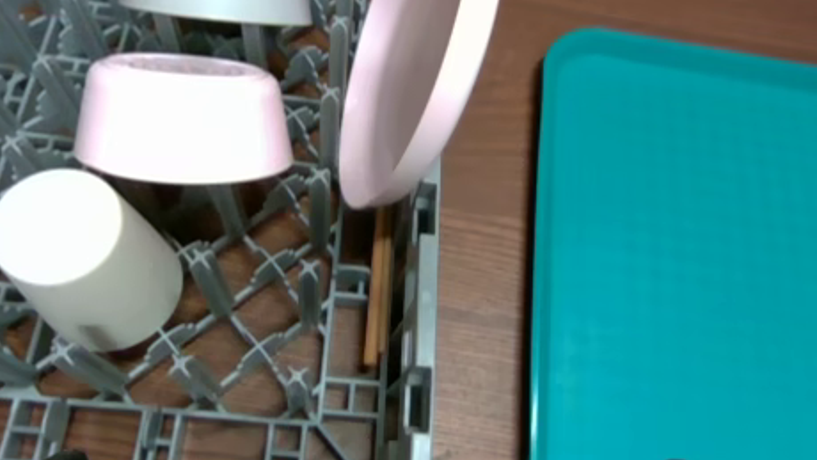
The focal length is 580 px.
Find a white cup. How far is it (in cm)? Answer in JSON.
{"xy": [91, 265], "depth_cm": 24.9}
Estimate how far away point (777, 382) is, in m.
0.38
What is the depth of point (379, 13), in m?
0.38
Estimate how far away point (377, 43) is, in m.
0.38
